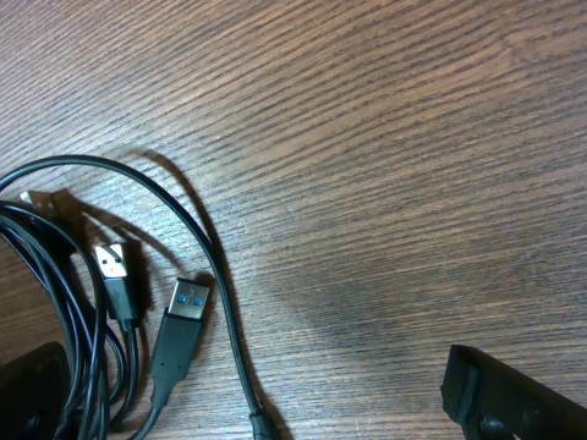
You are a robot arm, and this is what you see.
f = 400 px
[request] closest to cam between the surface at column 256, row 210 and the surface at column 508, row 159?
[reply] the surface at column 508, row 159
[request] What is the true 3D distance from the surface at column 251, row 237 to the surface at column 286, row 138?
[reply] ~3.5 centimetres
[request] Would you say the surface at column 103, row 218 or the surface at column 500, row 191 is farther from the camera?
[reply] the surface at column 103, row 218
[request] How far away from the viewer does the surface at column 286, row 138 sit?
[reply] ~12.7 centimetres
[request] What is the distance between the camera and the surface at column 3, row 252?
[reply] ~17.1 centimetres
[request] Need depth of the surface at column 251, row 237 from the camera.
[reply] ~13.6 centimetres
[request] Using depth, how far is the surface at column 3, row 252 from the surface at column 508, row 159?
[reply] ~20.3 centimetres
